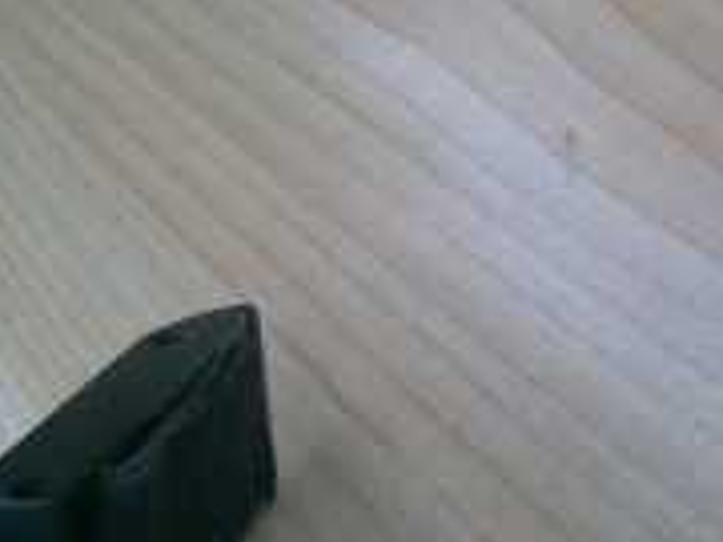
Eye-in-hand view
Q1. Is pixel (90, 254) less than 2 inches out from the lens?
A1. Nope

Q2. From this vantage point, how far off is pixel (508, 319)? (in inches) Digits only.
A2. 4.3

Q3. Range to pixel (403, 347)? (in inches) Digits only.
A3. 4.4

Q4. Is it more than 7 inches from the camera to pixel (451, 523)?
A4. Nope

